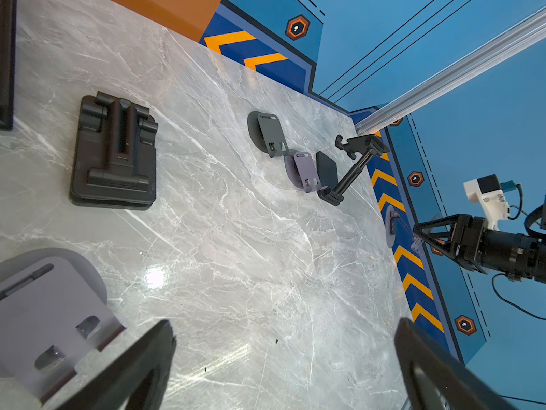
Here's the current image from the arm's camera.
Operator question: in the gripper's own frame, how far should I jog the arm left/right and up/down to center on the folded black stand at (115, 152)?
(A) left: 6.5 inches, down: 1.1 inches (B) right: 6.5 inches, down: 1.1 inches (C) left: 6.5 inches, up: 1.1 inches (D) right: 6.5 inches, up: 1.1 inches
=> (C) left: 6.5 inches, up: 1.1 inches
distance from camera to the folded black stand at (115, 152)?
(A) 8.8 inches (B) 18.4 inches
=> (A) 8.8 inches
